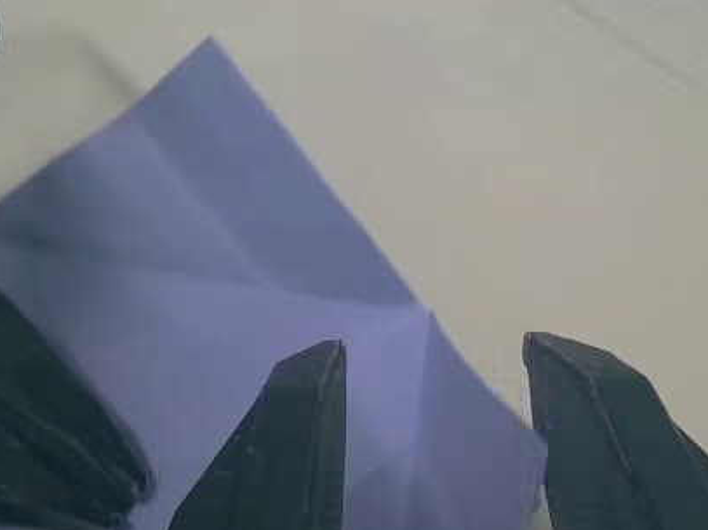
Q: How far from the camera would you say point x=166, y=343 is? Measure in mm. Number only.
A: 123
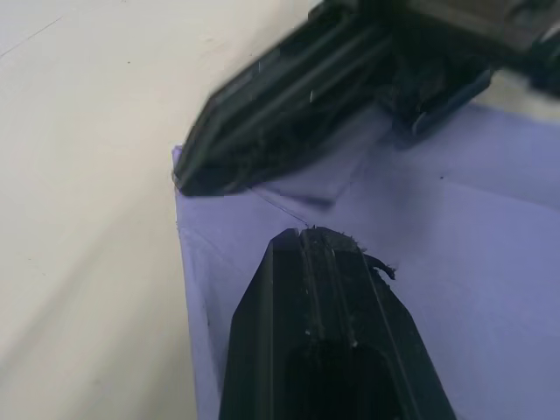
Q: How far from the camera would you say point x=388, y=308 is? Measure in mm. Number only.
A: 63
